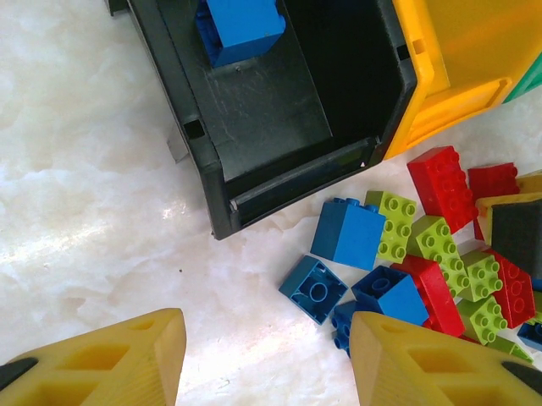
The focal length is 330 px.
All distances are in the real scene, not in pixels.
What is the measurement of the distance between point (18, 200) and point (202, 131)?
0.122 meters

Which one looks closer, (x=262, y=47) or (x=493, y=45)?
(x=262, y=47)

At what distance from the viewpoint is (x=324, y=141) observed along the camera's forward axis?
0.778ft

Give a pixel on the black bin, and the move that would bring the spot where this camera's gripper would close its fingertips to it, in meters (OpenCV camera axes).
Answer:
(279, 127), offset (0.009, -0.087, 0.132)

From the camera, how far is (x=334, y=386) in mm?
252

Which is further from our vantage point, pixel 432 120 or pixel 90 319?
pixel 432 120

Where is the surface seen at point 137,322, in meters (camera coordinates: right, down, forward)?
(-0.031, 0.029, 0.081)

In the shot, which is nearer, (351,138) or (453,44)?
(351,138)

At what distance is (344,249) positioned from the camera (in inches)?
8.41

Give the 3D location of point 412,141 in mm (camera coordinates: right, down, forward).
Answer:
(99, -43, 224)

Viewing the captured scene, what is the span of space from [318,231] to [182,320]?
160 millimetres

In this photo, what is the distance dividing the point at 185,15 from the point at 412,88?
0.141 metres

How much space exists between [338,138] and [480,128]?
15.2 cm

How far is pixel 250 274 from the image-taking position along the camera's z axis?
226 millimetres

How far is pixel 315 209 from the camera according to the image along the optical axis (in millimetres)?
241

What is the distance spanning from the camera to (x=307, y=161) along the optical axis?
20.7 centimetres

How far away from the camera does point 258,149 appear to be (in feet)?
0.728

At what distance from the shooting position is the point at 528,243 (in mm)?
223
